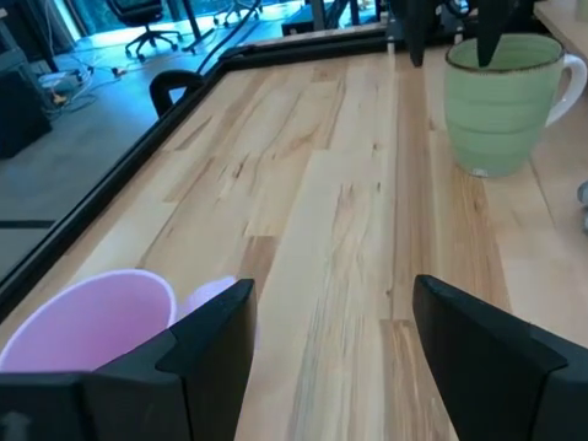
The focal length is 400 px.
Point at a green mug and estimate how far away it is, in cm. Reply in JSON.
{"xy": [501, 96], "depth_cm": 30.4}
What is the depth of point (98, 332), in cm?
22.2
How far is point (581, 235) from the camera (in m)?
0.295
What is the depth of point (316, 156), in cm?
45.7
